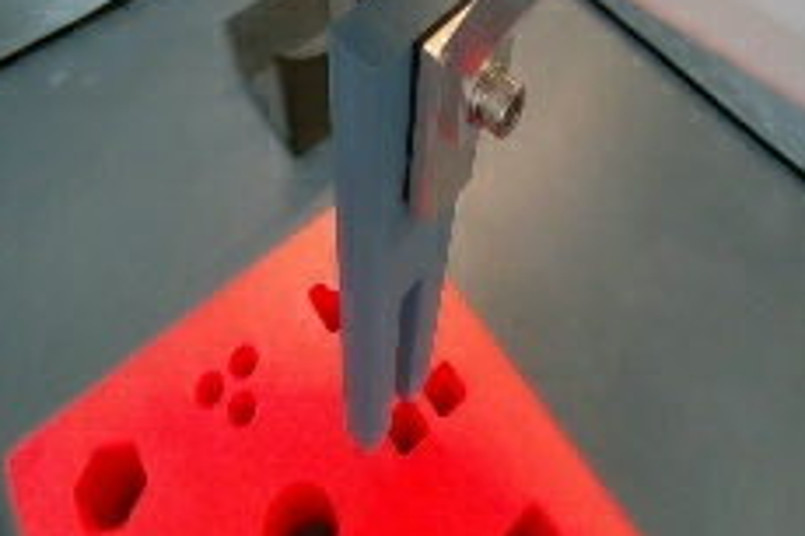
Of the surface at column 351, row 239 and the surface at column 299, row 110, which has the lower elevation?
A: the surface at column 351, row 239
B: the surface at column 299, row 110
B: the surface at column 299, row 110
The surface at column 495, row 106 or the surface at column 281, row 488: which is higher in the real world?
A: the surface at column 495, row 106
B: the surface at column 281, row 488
A: the surface at column 495, row 106
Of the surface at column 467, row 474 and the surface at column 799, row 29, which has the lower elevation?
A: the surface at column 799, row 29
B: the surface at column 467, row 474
B: the surface at column 467, row 474
